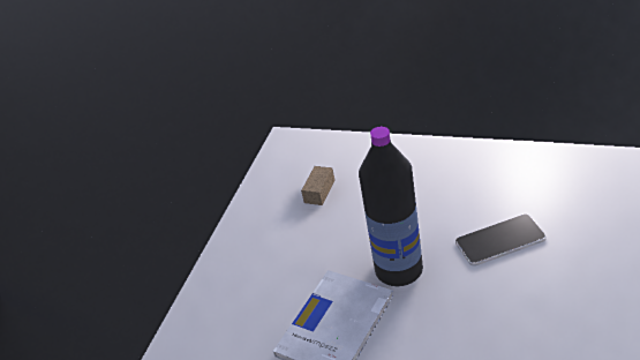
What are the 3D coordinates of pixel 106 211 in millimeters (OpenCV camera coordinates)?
(-743, 110, 2572)

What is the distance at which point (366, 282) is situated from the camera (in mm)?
1313

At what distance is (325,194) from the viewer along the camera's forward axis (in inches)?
59.74

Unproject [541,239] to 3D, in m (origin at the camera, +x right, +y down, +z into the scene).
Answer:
(0.400, 0.107, 1.332)

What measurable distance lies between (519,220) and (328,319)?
0.408m

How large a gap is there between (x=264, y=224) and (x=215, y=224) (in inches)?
38.04

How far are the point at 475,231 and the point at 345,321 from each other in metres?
0.309

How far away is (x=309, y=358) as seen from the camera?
1209 mm

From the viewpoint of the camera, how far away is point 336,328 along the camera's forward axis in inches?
49.07

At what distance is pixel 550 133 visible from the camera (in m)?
2.505

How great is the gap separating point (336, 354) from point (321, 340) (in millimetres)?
39

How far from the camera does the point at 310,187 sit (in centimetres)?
150.1

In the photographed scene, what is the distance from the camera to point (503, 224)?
1.375 metres

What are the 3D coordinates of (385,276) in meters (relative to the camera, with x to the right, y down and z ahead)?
(0.116, 0.170, 1.307)

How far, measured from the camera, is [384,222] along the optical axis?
1.214 m

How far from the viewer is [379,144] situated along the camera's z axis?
114.5 cm
